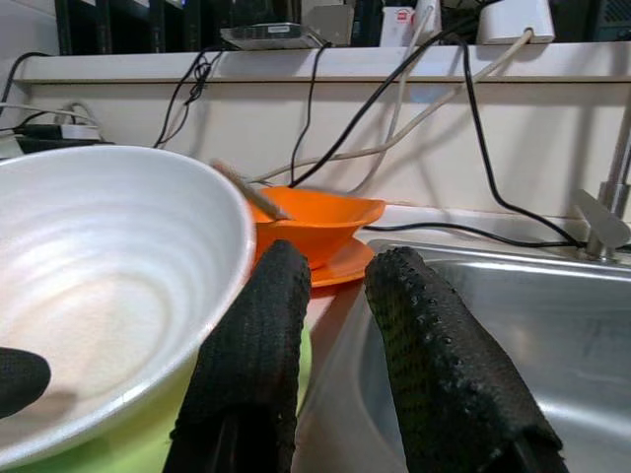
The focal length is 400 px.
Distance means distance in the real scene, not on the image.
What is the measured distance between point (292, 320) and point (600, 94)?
551mm

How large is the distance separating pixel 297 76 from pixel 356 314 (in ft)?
1.202

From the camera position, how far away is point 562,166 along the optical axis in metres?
0.495

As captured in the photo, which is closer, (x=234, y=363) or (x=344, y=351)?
(x=234, y=363)

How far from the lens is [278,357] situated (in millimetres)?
62

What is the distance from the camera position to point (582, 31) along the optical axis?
53.6cm

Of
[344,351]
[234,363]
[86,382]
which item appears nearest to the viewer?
[234,363]

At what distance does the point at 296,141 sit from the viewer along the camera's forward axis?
0.575 m

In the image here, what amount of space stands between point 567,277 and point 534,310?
0.049 meters

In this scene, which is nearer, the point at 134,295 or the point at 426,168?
the point at 134,295

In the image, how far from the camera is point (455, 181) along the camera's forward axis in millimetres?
533

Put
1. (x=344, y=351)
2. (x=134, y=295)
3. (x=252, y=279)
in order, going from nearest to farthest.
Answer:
(x=252, y=279), (x=134, y=295), (x=344, y=351)

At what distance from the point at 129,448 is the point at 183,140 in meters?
0.564

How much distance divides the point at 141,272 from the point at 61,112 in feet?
2.076

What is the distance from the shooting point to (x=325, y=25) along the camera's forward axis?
58.7cm

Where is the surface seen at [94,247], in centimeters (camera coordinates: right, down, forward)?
(-10.6, 0.7, 19.0)

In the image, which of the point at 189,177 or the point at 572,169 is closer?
the point at 189,177

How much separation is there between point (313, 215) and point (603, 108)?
0.370m

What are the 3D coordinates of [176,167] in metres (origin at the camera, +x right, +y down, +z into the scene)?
(-0.063, -0.030, 0.182)

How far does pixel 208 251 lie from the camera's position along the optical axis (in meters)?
0.167

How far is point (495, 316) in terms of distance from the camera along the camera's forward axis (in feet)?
1.450

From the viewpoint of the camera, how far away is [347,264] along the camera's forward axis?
370mm

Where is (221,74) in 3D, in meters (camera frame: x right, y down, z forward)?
(-0.135, -0.229, 0.570)
